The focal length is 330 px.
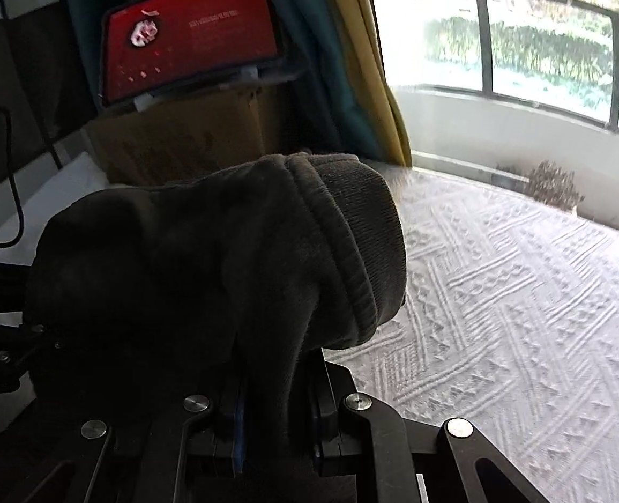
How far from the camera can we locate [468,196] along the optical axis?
342 mm

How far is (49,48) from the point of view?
34.2cm

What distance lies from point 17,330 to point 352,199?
0.166 m

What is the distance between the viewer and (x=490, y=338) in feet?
0.667

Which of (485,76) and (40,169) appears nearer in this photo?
(40,169)

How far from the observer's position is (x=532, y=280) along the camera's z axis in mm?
234

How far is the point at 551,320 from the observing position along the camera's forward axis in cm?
20.1

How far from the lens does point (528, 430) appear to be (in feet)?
0.479

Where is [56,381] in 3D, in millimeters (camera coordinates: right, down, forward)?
(-113, 60, 109)

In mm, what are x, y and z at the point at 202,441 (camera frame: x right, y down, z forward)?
(-24, 44, 64)

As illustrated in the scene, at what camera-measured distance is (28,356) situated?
0.109m

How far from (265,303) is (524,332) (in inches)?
8.29

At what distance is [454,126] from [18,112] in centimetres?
177.6

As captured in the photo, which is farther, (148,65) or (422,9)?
(422,9)

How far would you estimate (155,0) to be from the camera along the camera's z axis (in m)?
0.316

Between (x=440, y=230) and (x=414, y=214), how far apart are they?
0.116 ft

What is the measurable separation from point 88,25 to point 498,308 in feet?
2.191

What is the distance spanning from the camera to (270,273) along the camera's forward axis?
0.086m

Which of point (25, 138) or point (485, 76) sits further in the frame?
point (485, 76)

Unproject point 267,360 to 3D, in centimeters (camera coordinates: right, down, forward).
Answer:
(-1.1, 2.9, 8.3)

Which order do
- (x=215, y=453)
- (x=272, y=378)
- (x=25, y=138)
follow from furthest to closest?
(x=25, y=138), (x=272, y=378), (x=215, y=453)

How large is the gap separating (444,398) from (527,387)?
0.199ft

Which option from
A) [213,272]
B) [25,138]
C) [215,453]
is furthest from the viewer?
[25,138]
